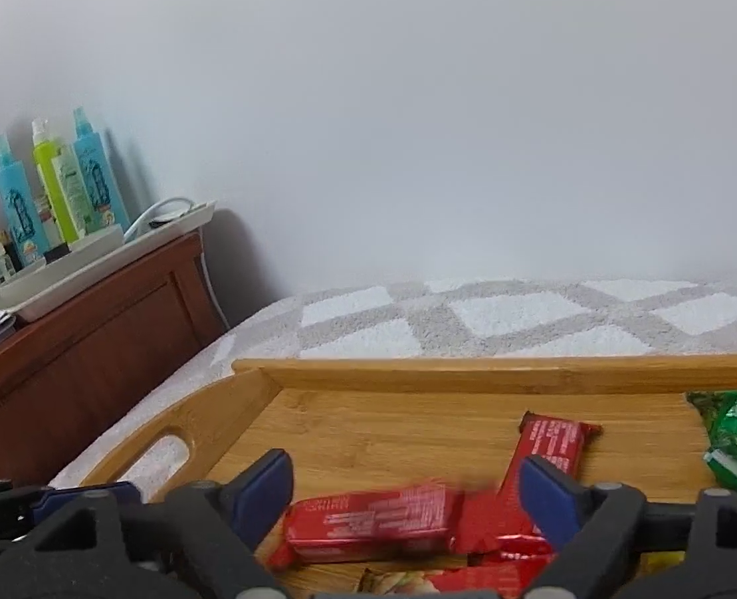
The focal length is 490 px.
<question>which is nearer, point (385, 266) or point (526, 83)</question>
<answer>Point (526, 83) is nearer the lens.</answer>
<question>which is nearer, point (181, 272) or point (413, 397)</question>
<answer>Point (413, 397) is nearer the lens.</answer>
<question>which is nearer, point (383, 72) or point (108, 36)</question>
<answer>Point (383, 72) is nearer the lens.</answer>
